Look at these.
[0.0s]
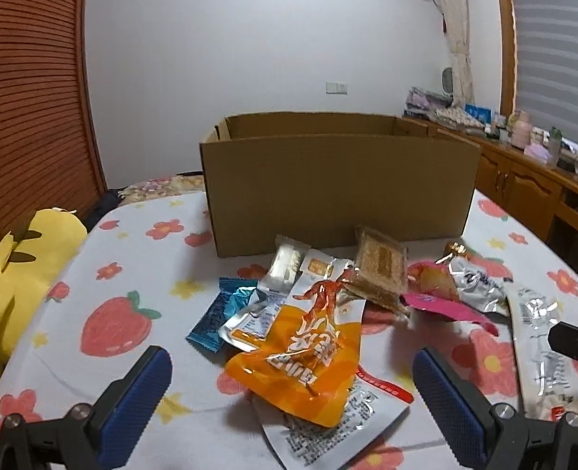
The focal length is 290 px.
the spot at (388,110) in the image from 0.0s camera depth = 215 cm
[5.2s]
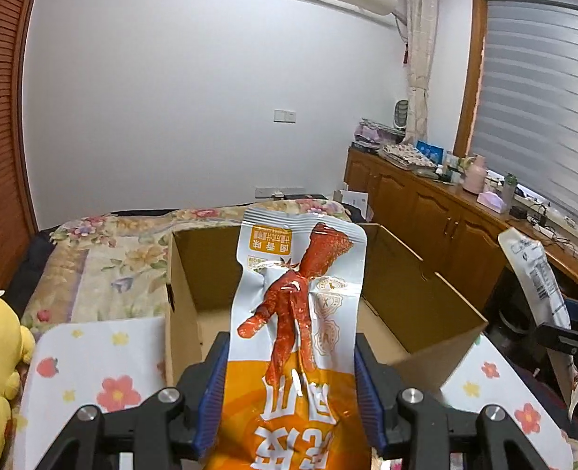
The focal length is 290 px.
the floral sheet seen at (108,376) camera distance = 26 cm
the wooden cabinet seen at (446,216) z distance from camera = 145 cm
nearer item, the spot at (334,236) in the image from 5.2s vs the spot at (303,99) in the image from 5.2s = The spot at (334,236) in the image from 5.2s
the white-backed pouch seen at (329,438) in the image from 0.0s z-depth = 12 cm
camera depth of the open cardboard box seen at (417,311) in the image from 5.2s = 35 cm
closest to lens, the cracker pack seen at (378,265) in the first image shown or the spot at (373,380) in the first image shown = The spot at (373,380) in the first image shown
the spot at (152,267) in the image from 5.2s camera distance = 91 cm
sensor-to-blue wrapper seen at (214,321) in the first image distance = 21 cm
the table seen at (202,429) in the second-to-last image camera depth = 14 cm
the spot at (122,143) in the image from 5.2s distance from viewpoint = 165 cm
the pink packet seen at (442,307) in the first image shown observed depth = 16 cm
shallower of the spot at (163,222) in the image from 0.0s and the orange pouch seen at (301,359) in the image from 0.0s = The orange pouch seen at (301,359) in the image from 0.0s
